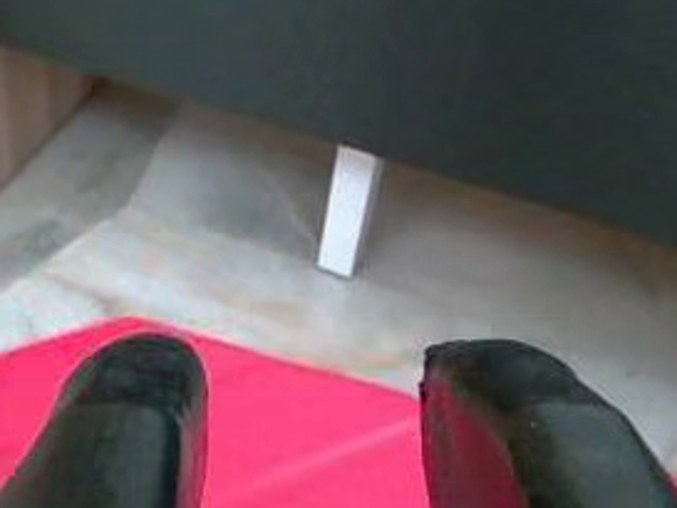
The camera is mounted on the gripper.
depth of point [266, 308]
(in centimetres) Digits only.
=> 98.7
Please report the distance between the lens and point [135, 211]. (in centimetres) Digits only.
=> 107.4
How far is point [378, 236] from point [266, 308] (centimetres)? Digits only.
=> 17.2
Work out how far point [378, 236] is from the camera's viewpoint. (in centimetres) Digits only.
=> 109.4
